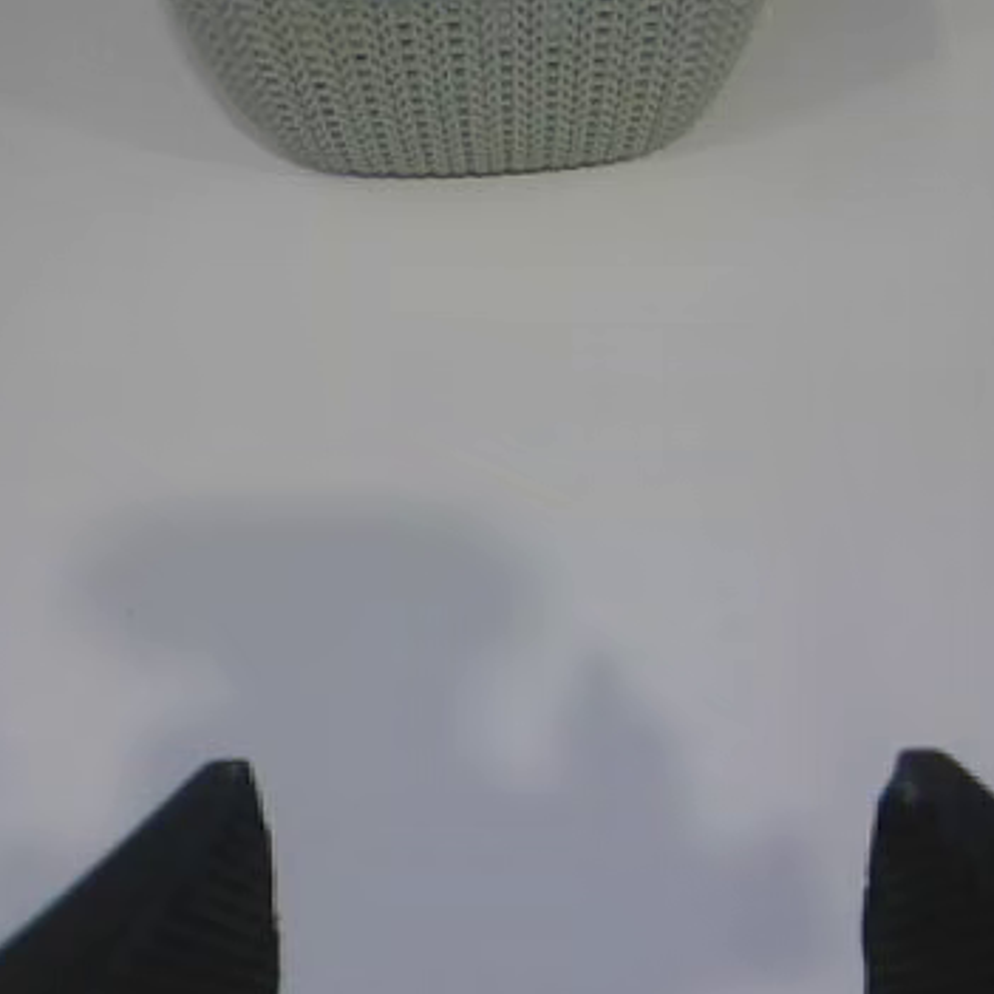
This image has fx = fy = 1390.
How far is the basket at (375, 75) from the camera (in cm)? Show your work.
Actual size ≈ 12.9 cm
Edge pixels: (185, 26), (751, 26)
Size in the image = 751 − 185 = 566 px
Depth = focal length × actual size / size in the image = 1390 × 12.9 / 566 = 31.7 cm
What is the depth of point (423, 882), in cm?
28.1
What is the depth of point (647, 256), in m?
0.349
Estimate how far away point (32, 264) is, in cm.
34.6
